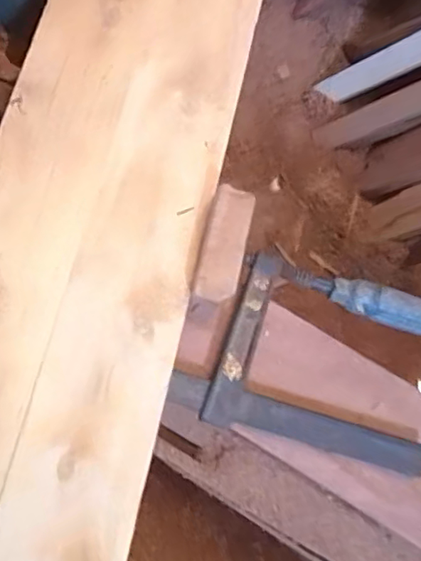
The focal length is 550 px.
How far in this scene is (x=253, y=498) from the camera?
1.896 feet

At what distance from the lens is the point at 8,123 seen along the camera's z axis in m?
0.517

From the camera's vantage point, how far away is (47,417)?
43.8 cm

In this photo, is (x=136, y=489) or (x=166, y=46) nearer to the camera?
(x=136, y=489)

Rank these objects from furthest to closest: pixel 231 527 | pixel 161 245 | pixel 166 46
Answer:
pixel 231 527 > pixel 166 46 > pixel 161 245

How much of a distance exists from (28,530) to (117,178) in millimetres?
323

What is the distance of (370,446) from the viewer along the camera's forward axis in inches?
21.18

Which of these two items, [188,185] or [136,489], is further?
[188,185]

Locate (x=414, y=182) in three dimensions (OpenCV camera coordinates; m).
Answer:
(0.414, -0.203, 1.270)

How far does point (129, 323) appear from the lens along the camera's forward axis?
479mm

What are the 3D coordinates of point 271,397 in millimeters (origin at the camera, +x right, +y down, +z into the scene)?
(52, 110, 528)

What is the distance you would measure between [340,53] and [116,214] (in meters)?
1.139

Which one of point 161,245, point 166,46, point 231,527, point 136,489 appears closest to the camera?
point 136,489

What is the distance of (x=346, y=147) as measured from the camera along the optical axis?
4.456 ft

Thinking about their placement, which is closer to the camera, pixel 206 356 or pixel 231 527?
pixel 206 356

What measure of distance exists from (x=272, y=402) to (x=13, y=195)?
1.017 feet

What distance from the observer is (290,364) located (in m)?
0.547

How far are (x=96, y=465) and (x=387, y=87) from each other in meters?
1.157

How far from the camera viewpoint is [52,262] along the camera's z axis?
1.588 ft

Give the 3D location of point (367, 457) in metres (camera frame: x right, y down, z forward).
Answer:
(0.138, 0.164, 0.535)

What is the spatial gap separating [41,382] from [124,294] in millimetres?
107

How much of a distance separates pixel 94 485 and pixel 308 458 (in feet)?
0.674

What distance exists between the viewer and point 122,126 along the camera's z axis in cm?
54.8
